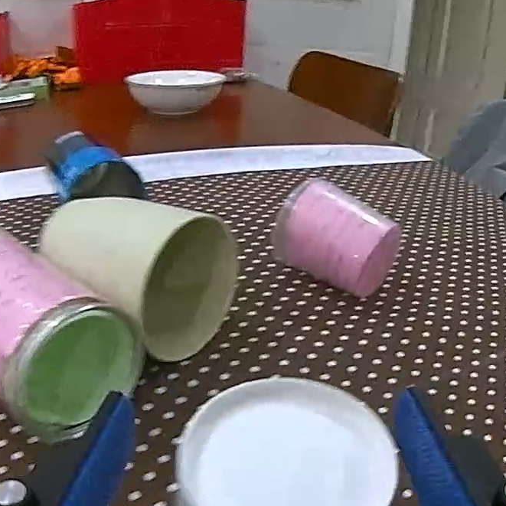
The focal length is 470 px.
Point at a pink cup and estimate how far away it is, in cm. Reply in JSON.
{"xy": [338, 247], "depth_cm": 29.6}
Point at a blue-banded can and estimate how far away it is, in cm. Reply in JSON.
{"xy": [89, 167], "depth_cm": 33.4}
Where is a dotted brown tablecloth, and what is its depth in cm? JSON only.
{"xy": [488, 347], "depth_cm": 28.0}
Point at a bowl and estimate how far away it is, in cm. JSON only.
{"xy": [174, 90], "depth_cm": 69.5}
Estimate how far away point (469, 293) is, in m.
0.33
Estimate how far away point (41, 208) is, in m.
0.41
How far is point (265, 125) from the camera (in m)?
0.70
